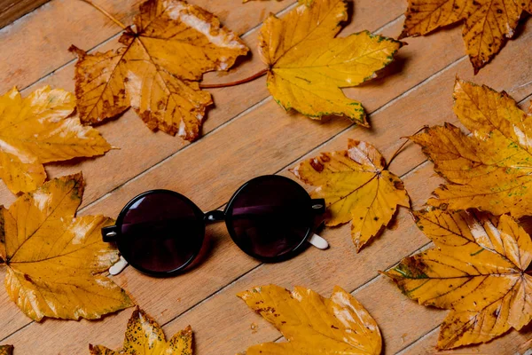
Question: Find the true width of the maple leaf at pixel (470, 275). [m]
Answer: approximately 0.088 metres

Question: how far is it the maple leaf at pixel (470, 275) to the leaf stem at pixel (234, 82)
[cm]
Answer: approximately 19.3 centimetres

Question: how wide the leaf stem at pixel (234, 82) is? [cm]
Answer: approximately 0.2 centimetres

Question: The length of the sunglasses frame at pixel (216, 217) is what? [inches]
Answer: approximately 5.5 inches

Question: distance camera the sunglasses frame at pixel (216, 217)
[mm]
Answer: approximately 588 millimetres

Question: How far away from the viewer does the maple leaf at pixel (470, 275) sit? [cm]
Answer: approximately 57.2 centimetres

